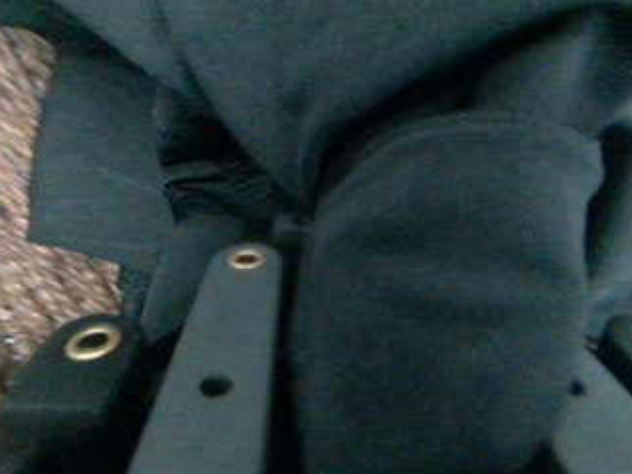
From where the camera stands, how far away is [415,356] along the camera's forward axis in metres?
0.061

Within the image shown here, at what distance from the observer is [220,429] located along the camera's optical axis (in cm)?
5.1

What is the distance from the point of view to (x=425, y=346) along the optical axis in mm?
61

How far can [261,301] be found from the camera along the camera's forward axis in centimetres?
7.3

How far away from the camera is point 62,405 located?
0.054 m

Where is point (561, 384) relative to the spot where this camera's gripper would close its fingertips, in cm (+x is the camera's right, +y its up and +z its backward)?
(3.1, -2.4, 5.0)

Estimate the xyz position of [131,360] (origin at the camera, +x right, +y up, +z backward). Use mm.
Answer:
(-27, -18, -62)

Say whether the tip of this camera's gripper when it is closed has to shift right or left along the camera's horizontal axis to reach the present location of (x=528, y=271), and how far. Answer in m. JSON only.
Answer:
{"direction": "right", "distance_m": 0.027}

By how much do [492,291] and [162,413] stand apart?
1.84 inches

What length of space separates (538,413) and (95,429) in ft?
0.185

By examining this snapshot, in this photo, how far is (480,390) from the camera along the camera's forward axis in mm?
57

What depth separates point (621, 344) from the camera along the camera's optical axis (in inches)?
2.68

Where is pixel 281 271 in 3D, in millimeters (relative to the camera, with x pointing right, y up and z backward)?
(-7, -7, -82)

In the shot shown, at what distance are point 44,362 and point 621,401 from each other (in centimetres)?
8.0

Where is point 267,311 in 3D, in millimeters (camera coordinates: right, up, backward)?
(-8, -12, -71)

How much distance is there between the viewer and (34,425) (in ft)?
0.170

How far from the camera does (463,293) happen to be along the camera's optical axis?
0.199ft

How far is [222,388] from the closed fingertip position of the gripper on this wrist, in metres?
0.057

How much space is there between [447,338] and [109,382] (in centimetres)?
4.7
